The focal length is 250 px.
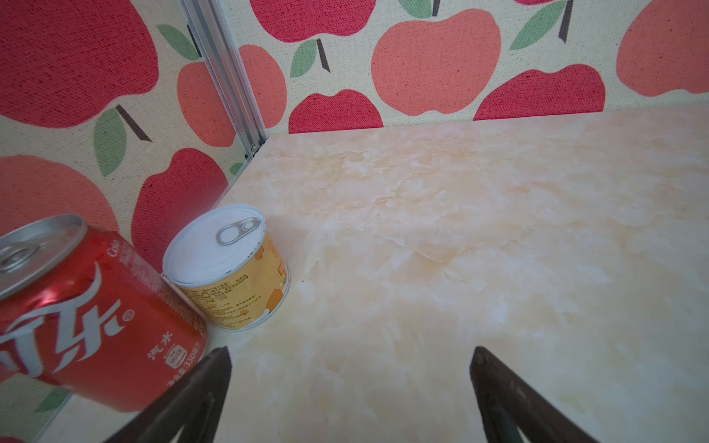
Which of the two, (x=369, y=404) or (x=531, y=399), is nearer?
(x=531, y=399)

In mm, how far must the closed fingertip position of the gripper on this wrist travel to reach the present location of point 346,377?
86

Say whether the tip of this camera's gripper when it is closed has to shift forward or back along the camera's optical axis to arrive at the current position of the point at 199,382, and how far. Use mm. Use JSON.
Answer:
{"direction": "back", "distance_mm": 17}

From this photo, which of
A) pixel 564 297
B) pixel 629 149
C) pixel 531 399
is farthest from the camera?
pixel 629 149

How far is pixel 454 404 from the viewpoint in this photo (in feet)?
0.482

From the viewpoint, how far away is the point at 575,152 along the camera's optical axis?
298mm

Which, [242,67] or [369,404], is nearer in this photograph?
[369,404]

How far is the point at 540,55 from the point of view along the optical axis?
35.8cm

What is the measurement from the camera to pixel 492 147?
12.97 inches

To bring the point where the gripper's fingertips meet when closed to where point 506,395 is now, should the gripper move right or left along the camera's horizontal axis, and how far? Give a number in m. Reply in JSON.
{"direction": "right", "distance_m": 0.047}

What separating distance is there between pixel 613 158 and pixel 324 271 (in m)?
0.343

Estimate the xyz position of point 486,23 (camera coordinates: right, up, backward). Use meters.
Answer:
(0.192, 0.252, -0.345)

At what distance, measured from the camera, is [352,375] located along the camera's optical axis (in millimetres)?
165

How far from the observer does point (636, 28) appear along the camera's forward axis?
32.6cm

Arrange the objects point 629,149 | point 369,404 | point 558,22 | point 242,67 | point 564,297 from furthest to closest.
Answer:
point 242,67, point 558,22, point 629,149, point 564,297, point 369,404

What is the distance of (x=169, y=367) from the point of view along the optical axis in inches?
6.22

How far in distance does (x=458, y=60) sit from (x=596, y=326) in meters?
0.359

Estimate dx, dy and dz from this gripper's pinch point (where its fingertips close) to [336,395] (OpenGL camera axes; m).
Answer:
(-0.007, -0.056, -0.064)

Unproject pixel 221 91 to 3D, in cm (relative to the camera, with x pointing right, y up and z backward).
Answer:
(-21.8, 20.0, -42.2)

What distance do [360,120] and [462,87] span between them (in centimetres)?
17.4

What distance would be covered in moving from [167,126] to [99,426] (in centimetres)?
30.2

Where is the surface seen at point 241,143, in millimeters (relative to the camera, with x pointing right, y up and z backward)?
(-207, 132, -478)

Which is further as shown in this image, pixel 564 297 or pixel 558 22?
pixel 558 22

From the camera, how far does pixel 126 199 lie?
0.278m

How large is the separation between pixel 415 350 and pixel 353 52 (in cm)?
39.7

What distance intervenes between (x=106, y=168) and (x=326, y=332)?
10.97 inches

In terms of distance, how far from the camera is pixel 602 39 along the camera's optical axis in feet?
1.108
